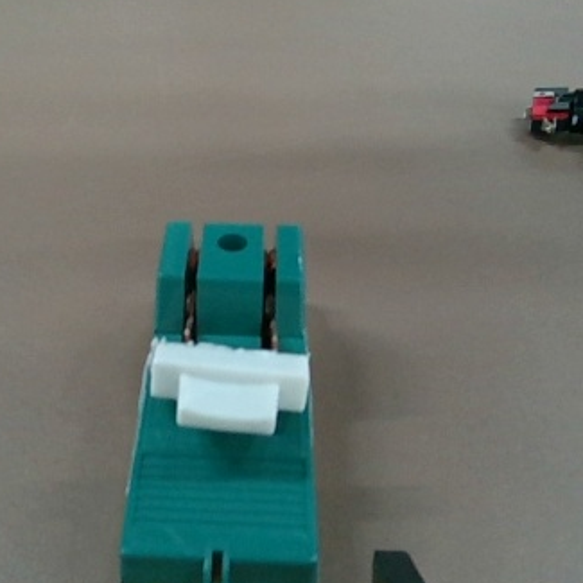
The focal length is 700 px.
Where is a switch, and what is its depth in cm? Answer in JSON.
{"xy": [223, 447], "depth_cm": 16.4}
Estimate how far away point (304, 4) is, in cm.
49.7
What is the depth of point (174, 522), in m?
0.151
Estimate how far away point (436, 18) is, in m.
0.474
